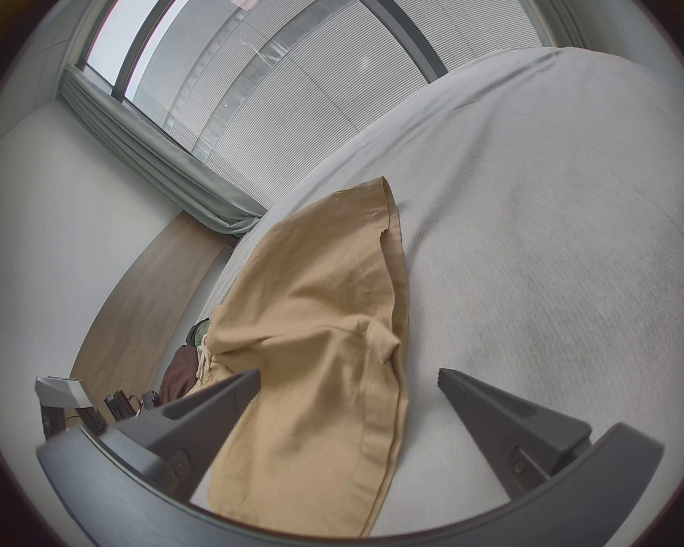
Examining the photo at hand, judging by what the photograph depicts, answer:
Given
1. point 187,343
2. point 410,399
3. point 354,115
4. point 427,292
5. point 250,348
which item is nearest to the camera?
point 410,399

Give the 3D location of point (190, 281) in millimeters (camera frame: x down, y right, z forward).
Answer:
(48, -892, 985)

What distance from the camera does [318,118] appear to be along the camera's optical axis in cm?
90.1

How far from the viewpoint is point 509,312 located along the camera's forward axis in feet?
0.280

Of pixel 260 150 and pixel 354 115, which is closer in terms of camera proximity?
pixel 354 115

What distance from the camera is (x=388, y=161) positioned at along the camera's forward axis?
0.328 meters

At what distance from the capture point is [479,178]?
5.98 inches

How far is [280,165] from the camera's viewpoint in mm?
1102

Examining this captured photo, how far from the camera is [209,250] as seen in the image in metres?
1.155

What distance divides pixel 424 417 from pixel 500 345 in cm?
5.6

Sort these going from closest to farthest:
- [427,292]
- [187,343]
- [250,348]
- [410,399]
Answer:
[410,399]
[427,292]
[250,348]
[187,343]

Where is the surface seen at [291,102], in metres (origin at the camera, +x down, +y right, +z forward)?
(-0.926, -0.280, 0.838)

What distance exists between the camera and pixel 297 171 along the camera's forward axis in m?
1.128

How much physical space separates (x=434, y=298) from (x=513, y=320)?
0.053 m

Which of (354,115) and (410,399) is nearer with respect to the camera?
(410,399)

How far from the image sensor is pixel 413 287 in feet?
0.467

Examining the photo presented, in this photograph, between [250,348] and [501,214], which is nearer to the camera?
[501,214]

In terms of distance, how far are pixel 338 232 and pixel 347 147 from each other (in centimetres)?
73.5

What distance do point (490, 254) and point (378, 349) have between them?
0.096m

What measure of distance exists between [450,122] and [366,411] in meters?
0.415

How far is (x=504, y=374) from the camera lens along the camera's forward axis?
72mm

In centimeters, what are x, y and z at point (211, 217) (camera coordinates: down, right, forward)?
(-36.5, -85.7, 112.3)

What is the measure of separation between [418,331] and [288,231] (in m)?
0.177
